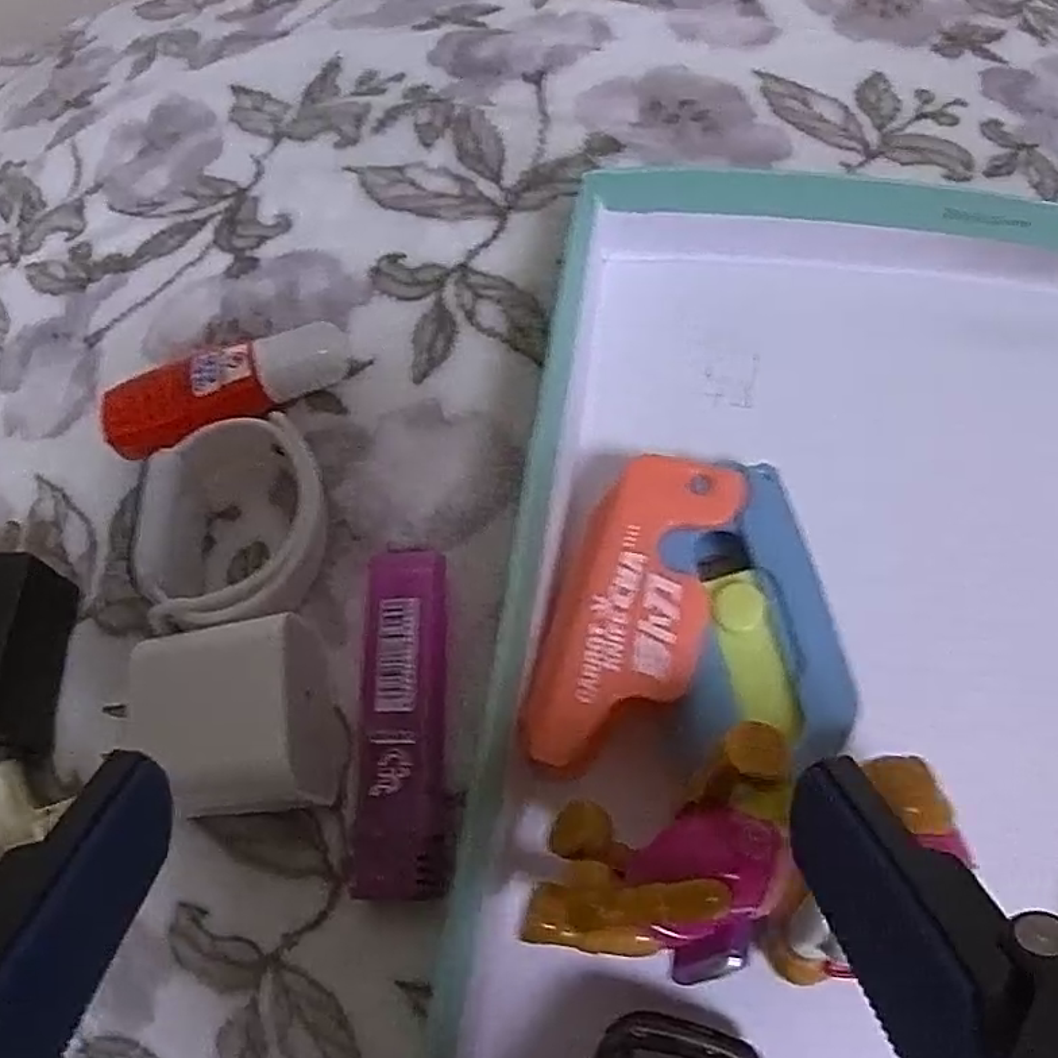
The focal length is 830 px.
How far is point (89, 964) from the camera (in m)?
0.076
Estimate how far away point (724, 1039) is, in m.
0.129
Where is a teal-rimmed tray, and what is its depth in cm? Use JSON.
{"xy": [933, 203], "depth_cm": 18.6}
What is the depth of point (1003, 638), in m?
0.159
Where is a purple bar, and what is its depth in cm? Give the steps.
Position in the image: (406, 722)
Opposite edges: (356, 726), (446, 726)
Size in pixels = 446 - 356 = 90 px
True size ≈ 2.0 cm
Depth = focal length * true size / size in pixels = 830 * 2.0 / 90 = 18.4 cm
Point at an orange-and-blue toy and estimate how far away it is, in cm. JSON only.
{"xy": [663, 614], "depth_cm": 15.9}
